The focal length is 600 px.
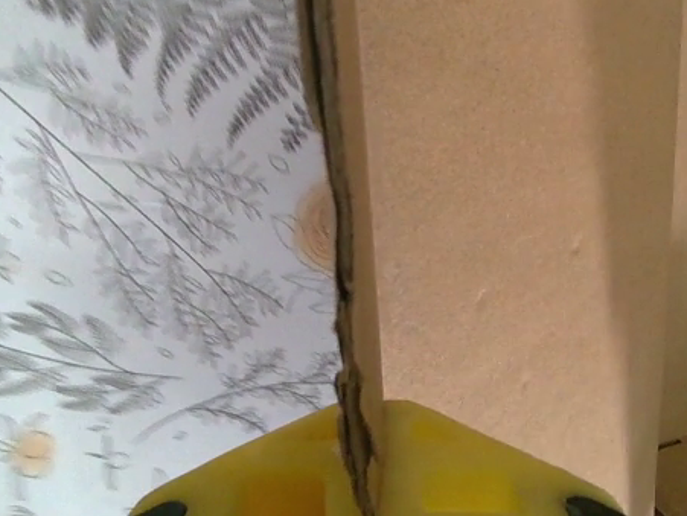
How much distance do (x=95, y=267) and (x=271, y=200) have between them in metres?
0.069

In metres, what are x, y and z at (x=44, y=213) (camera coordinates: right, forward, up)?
(-0.105, 0.212, 0.016)

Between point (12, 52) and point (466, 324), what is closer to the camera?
point (466, 324)

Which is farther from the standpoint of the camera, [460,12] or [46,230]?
[46,230]

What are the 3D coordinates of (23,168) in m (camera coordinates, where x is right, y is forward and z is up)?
(-0.111, 0.207, 0.031)

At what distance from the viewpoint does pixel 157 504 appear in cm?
6.7

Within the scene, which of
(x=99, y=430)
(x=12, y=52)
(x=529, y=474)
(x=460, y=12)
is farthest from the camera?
(x=99, y=430)

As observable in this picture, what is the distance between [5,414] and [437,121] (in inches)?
7.27

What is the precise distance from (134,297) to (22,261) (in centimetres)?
4.0

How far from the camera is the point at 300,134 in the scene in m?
0.234

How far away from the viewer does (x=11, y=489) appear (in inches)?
8.79

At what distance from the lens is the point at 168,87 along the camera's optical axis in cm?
21.7

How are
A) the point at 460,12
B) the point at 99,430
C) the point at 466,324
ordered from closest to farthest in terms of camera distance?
the point at 460,12 < the point at 466,324 < the point at 99,430

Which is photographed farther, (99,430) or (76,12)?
(99,430)

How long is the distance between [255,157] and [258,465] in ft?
0.558

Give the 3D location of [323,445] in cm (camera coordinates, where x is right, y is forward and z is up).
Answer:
(-0.3, 7.9, -2.4)

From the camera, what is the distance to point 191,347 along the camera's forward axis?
23.4 cm

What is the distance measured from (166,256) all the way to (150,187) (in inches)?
1.04

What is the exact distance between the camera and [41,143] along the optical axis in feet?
0.681

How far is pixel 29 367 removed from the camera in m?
0.218

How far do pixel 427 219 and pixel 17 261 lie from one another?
0.149 meters

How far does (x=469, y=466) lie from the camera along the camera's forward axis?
2.88 inches

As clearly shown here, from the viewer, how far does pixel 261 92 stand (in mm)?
227
